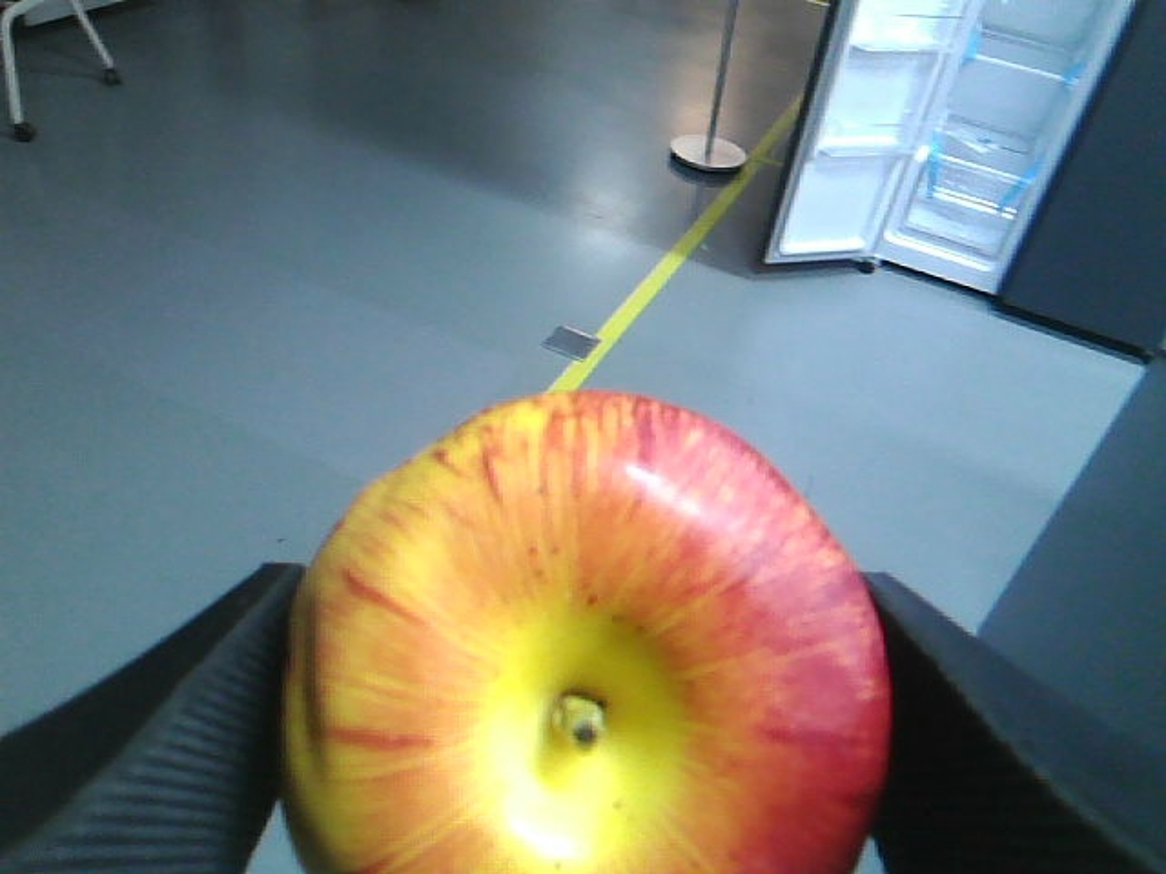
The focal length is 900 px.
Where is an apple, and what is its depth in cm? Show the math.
Location: (589, 645)
Endpoints: (290, 632), (880, 632)
Size in the image = 880 - 290 = 590 px
True size ≈ 6.6 cm
Distance from the camera = focal length × true size / size in the image = 900 × 6.6 / 590 = 10.1 cm
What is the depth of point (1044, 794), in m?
0.08
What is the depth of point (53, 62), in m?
3.11
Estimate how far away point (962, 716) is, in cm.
8.9
